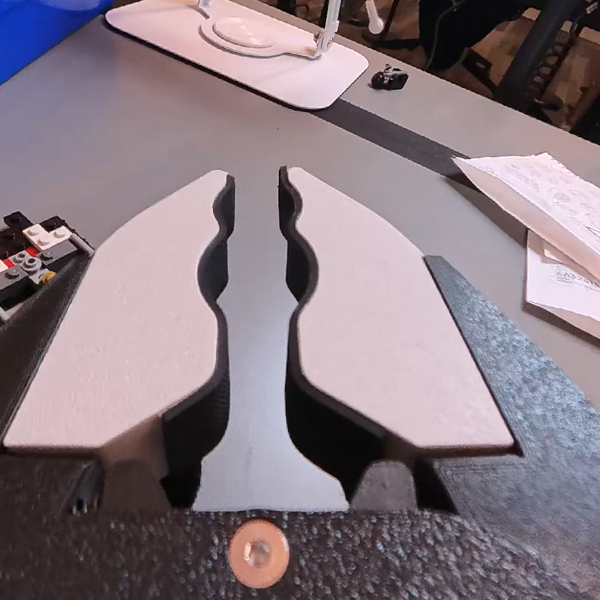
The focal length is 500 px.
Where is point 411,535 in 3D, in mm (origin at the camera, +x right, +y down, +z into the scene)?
(11, 23, 58)

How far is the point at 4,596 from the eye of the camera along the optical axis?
5.1 centimetres

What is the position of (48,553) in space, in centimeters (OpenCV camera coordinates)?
(-2.6, 2.4, 5.3)

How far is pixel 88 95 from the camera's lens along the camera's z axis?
0.315 metres

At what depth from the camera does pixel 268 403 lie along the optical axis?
21.1 cm

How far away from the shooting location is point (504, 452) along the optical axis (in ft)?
0.230

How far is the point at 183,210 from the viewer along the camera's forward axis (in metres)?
0.105

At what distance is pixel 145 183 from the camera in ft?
0.898

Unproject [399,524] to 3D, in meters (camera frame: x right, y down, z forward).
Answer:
(0.010, 0.022, 0.058)

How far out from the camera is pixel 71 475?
0.207 ft

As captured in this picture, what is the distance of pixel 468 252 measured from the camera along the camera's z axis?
315 millimetres

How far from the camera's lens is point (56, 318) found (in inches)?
3.18
